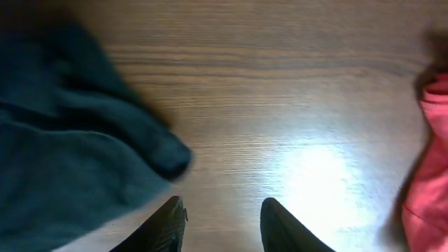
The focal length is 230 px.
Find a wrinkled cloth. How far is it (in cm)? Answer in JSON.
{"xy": [92, 156], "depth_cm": 23.7}
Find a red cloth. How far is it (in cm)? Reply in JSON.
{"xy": [425, 206], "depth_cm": 26.3}
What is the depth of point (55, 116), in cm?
22.3
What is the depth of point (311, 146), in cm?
25.5
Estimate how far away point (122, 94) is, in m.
0.226
